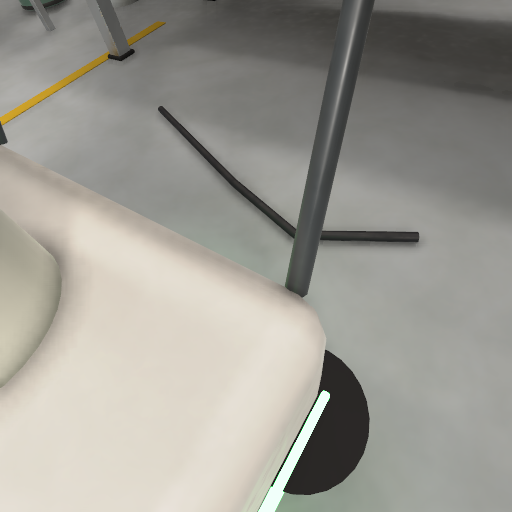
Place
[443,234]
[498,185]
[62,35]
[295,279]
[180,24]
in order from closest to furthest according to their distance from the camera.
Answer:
[295,279], [443,234], [498,185], [180,24], [62,35]

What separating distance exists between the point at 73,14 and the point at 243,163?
2.376 m

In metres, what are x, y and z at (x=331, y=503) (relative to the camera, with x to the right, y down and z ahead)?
(0.141, 0.462, 0.604)

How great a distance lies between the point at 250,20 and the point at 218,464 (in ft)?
7.647

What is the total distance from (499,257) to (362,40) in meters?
0.845

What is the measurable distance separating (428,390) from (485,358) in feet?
0.498

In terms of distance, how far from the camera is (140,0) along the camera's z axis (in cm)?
245.4

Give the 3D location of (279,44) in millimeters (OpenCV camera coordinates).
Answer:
(125, -1129, 1728)

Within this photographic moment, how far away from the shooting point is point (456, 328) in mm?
758

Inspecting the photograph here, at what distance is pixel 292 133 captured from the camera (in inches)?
49.89

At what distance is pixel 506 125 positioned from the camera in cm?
113.7

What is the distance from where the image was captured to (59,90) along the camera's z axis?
1.747 m

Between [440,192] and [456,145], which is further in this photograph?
[456,145]

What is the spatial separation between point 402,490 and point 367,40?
1856 millimetres

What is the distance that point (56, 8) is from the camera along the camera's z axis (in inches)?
102.73

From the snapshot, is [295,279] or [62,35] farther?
[62,35]

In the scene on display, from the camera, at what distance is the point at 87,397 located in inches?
12.32

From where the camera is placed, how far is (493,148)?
108.1 centimetres

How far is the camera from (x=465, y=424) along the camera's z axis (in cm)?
64.8

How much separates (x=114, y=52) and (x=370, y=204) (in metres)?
1.752

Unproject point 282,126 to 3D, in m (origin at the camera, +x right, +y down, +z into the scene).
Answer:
(0.107, -0.521, 1.302)

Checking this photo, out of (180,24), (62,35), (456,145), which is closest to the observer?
(456,145)

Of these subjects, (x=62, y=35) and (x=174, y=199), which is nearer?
(x=174, y=199)
